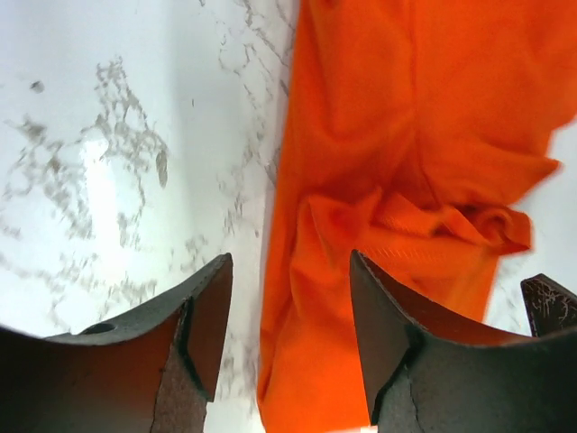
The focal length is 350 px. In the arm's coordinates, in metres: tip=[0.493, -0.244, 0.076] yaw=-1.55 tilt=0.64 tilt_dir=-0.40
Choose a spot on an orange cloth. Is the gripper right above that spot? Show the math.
Orange cloth: pixel (427, 104)
Spot straight below the gripper: (259, 219)
Error right in the picture: about 0.088 m
Error up in the picture: about 0.064 m
Picture right, in the arm's axes = (cos(yaw), sin(yaw)) = (cos(-1.55), sin(-1.55)) = (0.021, -1.000)
Picture up, in the arm's axes = (-sin(yaw), cos(yaw)) = (1.000, 0.021)
Move = error right * picture right + error up * picture up = 0.088 * (0.021, -1.000) + 0.064 * (1.000, 0.021) = (0.066, -0.087) m
Goal = tip + move = (0.493, -0.244) + (0.066, -0.087) = (0.559, -0.331) m
Distance to move = sqrt(0.066^2 + (-0.087)^2) = 0.109 m
Lined up (within 0.02 m)? 0.109 >= 0.02, so no
